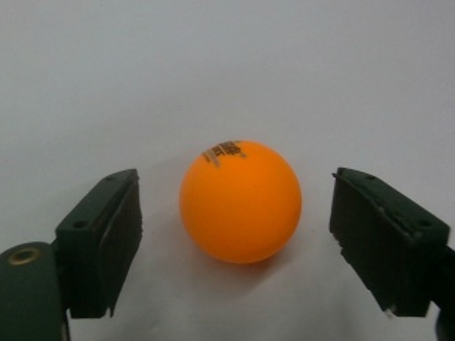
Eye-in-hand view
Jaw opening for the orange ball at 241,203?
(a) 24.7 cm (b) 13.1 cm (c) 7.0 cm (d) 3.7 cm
d
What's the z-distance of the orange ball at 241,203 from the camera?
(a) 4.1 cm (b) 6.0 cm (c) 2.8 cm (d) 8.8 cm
d
